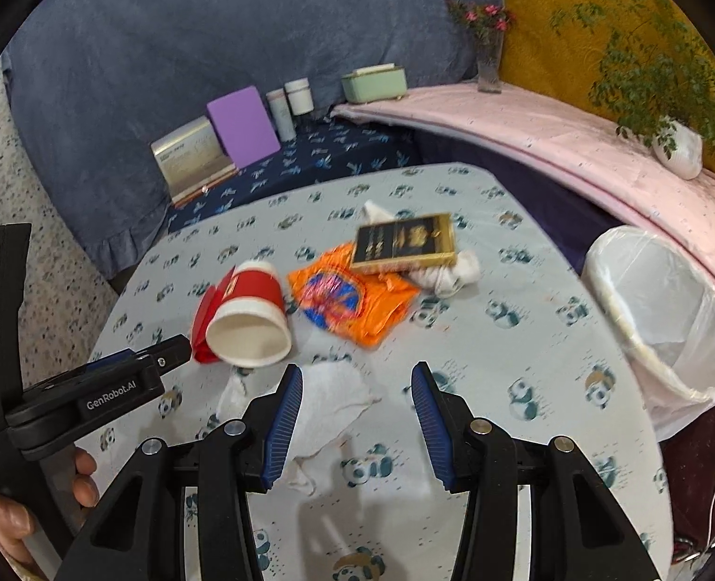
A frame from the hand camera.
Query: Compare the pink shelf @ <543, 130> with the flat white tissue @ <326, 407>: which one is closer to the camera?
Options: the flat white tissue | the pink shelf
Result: the flat white tissue
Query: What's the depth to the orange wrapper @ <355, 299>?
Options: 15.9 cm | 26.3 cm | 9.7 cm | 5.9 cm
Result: 26.3 cm
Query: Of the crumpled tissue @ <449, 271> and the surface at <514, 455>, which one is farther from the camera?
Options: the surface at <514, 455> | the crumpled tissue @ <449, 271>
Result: the crumpled tissue @ <449, 271>
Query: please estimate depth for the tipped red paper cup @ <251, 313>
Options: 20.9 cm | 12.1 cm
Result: 20.9 cm
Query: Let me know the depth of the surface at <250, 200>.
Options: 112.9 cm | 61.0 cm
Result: 61.0 cm
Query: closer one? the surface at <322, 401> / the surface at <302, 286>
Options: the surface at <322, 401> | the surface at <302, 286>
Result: the surface at <322, 401>
